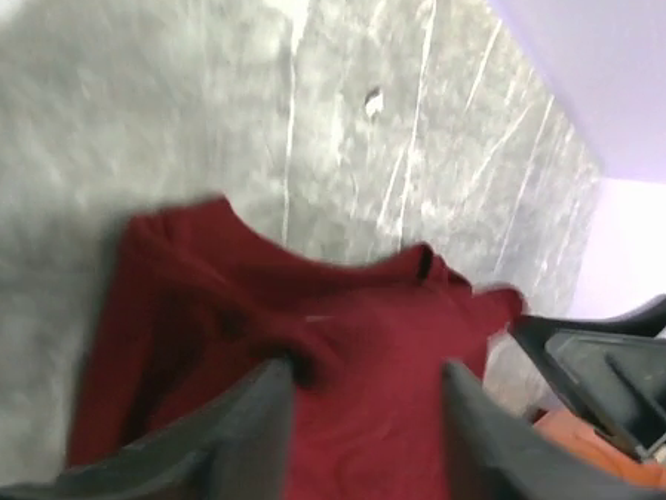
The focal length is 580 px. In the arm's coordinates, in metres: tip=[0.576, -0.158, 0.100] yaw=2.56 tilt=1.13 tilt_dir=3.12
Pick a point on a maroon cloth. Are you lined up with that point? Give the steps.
Maroon cloth: pixel (208, 298)
Where the gripper would land, going straight down: (181, 317)
Offset right in the picture ≈ 0.006 m
Offset up in the picture ≈ 0.006 m
Picture right, in the arm's axes = (cos(yaw), sin(yaw)) = (cos(2.56), sin(2.56)) = (-0.836, 0.549)
Picture up, in the arm's axes = (-sin(yaw), cos(yaw)) = (-0.549, -0.836)
Move = offset right * picture right + offset up * picture up = 0.006 * (-0.836, 0.549) + 0.006 * (-0.549, -0.836) = (-0.008, -0.002) m
Target = tip + move = (0.576, -0.158) + (-0.008, -0.002) = (0.568, -0.160) m
Length of the move = sqrt((-0.008)^2 + (-0.002)^2) = 0.008 m
Lined up (within 0.02 m)? 0.008 < 0.02, so yes
